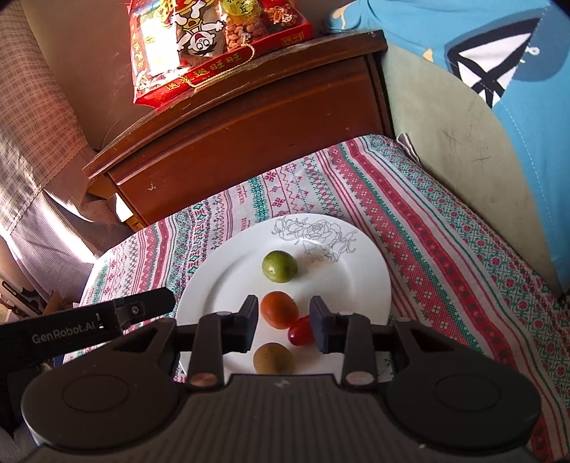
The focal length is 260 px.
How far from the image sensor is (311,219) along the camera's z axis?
0.923 feet

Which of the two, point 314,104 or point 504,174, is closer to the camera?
point 504,174

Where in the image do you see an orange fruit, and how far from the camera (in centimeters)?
(280, 309), 20.2 centimeters

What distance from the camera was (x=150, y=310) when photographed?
14.6 cm

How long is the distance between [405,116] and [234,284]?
307 millimetres

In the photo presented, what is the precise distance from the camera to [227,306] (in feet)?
0.83

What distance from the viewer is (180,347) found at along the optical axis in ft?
0.28

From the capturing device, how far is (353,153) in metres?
0.36

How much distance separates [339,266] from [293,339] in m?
0.08

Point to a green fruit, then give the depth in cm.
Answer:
(280,266), 23.8 cm

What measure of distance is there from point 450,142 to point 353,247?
0.16m

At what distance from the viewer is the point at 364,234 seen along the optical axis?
0.783 feet

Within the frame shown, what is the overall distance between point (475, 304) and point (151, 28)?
67.8cm

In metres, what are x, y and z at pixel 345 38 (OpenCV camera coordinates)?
(0.080, -0.252, 0.257)

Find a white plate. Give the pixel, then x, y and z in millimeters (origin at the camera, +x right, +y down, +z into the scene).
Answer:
(360, 281), at (65, 35, 212)

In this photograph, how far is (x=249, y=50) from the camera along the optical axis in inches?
16.39

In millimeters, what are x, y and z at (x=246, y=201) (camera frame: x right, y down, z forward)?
(-51, -55, 377)

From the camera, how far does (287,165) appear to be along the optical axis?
376mm

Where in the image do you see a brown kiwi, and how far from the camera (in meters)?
[273,358], 0.174 meters

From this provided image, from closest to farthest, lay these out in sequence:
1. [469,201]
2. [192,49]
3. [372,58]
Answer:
[469,201] → [372,58] → [192,49]

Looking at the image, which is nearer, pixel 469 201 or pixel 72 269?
pixel 469 201

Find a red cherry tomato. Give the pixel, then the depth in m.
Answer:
[301, 330], 0.189 m
